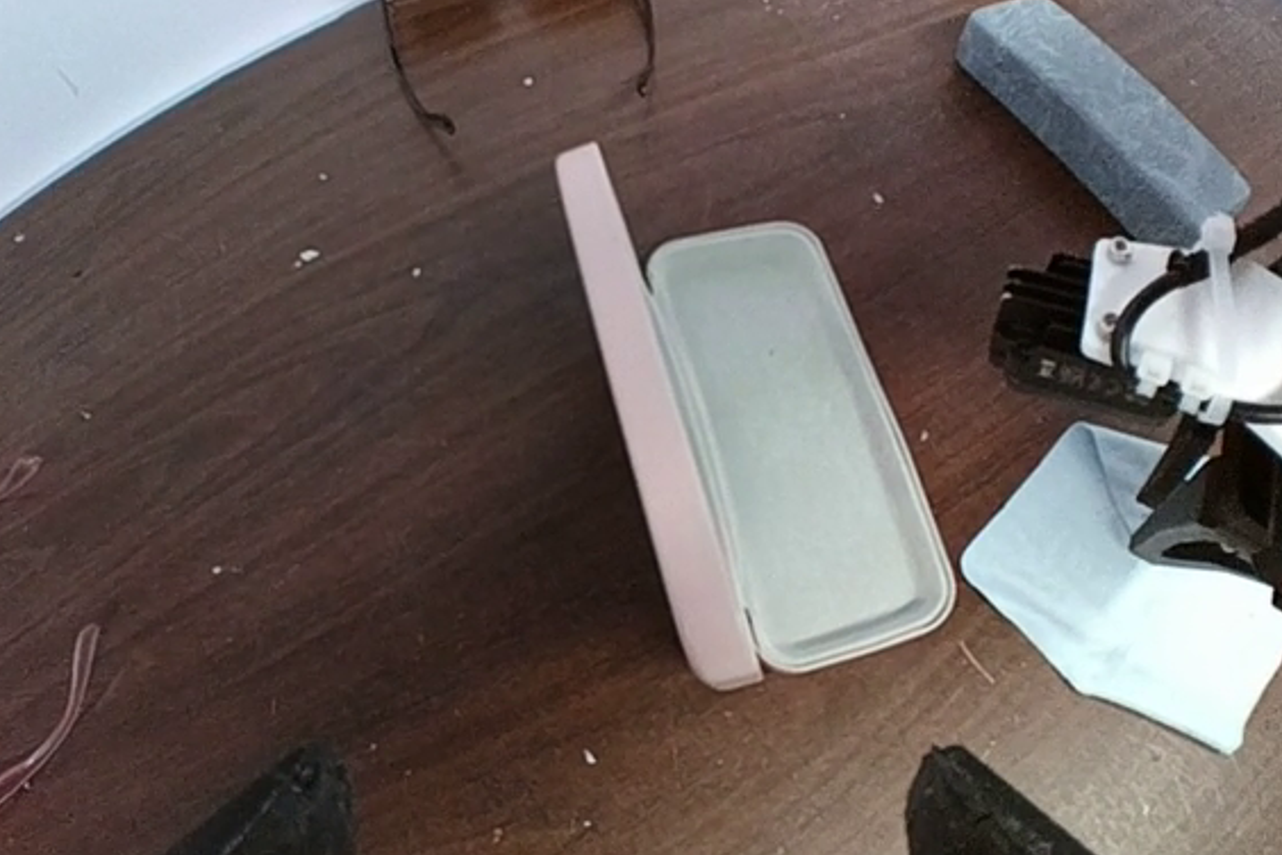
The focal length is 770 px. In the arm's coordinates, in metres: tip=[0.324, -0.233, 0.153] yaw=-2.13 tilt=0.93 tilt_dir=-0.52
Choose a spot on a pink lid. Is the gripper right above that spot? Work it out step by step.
Pink lid: pixel (701, 587)
Going straight down, the gripper lands at: (652, 790)
Error right in the picture ≈ 0.012 m
Error up in the picture ≈ 0.044 m
Picture right, in the arm's axes = (cos(yaw), sin(yaw)) = (cos(-2.13), sin(-2.13)) = (-0.531, -0.848)
Picture up, in the arm's axes = (-sin(yaw), cos(yaw)) = (0.848, -0.531)
Move = error right · picture right + error up · picture up = 0.012 · (-0.531, -0.848) + 0.044 · (0.848, -0.531) = (0.031, -0.034) m
New position = tip + move = (0.324, -0.233) + (0.031, -0.034) = (0.355, -0.267) m
Distance to move = √(0.031² + (-0.034)²) = 0.046 m
Lined up (within 0.02 m)? 0.046 ≥ 0.02, so no
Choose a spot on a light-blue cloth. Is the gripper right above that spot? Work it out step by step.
Light-blue cloth: pixel (1180, 644)
Going straight down, the gripper lands at: (652, 790)
Error right in the picture ≈ 0.197 m
Error up in the picture ≈ 0.031 m
Picture right, in the arm's axes = (cos(yaw), sin(yaw)) = (cos(-2.13), sin(-2.13)) = (-0.531, -0.848)
Picture up, in the arm's axes = (-sin(yaw), cos(yaw)) = (0.848, -0.531)
Move = error right · picture right + error up · picture up = 0.197 · (-0.531, -0.848) + 0.031 · (0.848, -0.531) = (-0.078, -0.184) m
New position = tip + move = (0.324, -0.233) + (-0.078, -0.184) = (0.246, -0.417) m
Distance to move = √((-0.078)² + (-0.184)²) = 0.200 m
Lined up (within 0.02 m)? 0.200 ≥ 0.02, so no
